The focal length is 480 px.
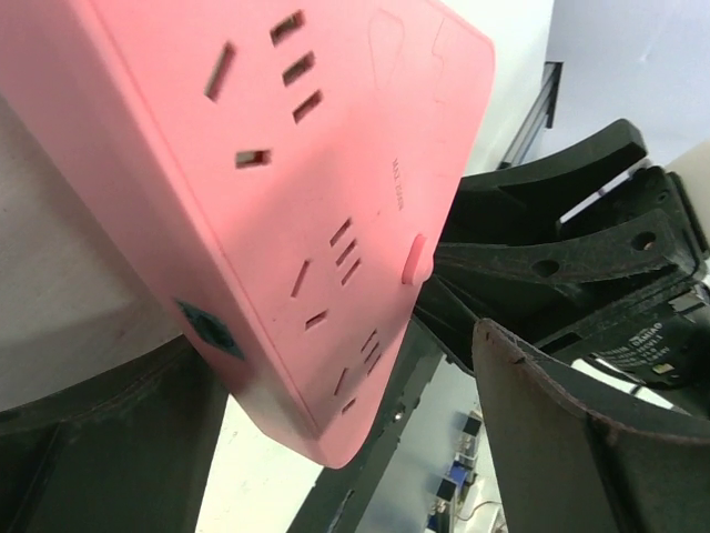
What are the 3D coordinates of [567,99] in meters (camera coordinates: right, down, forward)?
(0.286, -0.225, 0.637)

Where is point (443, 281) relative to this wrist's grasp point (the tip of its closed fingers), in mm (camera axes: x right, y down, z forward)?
(37, -13, 48)

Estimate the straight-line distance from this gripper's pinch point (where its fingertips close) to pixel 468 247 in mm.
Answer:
67

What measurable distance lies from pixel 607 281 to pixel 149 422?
156 millimetres

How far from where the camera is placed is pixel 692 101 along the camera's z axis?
1.829 feet

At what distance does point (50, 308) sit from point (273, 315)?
0.195 ft

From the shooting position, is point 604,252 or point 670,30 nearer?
point 604,252

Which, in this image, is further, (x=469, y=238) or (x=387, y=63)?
(x=469, y=238)

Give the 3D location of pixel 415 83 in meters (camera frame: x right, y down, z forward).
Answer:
(0.014, -0.042, 0.111)

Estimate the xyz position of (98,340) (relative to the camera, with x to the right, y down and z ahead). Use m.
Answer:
(-0.067, 0.019, 0.127)

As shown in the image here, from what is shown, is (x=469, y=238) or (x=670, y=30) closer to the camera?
(x=469, y=238)

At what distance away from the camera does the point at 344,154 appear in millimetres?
95

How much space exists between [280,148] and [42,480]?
0.06 m

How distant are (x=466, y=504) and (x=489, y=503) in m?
0.14

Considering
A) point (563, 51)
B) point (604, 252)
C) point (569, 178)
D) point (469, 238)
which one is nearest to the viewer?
point (604, 252)

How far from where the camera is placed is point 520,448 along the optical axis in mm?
100

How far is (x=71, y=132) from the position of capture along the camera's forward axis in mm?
67

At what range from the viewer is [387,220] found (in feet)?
0.39

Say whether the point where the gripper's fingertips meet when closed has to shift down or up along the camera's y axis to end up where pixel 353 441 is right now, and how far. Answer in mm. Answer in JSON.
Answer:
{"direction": "down", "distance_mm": 34}

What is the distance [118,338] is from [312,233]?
0.07m

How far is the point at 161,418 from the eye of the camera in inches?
3.89

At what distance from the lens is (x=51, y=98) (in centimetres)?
6.3

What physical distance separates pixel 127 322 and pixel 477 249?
0.415ft

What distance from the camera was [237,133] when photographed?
0.233ft

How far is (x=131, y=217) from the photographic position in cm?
7.7

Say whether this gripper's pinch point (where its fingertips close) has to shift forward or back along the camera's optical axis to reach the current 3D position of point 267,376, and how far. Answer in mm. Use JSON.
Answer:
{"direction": "back", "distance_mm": 46}

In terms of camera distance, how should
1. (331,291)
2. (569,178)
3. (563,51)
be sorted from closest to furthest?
(331,291) < (569,178) < (563,51)
